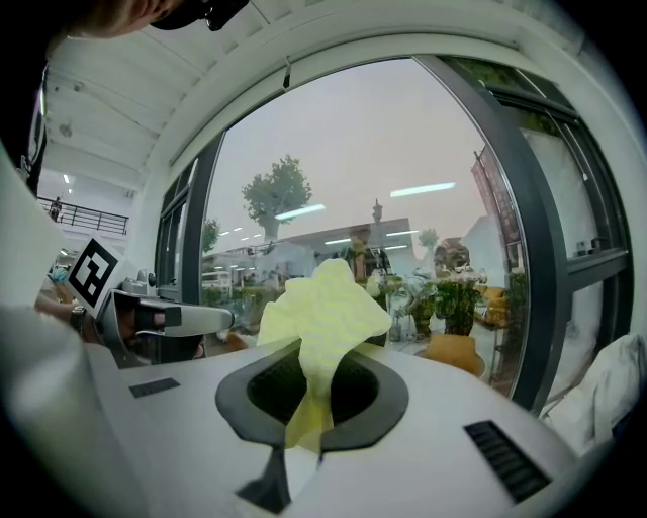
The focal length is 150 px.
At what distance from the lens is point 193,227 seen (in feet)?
2.750

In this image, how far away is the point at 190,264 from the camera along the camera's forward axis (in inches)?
32.13

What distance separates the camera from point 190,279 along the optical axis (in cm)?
81.0

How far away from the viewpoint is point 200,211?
2.900 feet

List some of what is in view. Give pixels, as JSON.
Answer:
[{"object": "yellow cloth", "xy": [321, 305]}]

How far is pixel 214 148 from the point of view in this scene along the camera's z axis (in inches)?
36.94

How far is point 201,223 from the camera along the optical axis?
0.896 meters

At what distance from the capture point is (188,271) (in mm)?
802
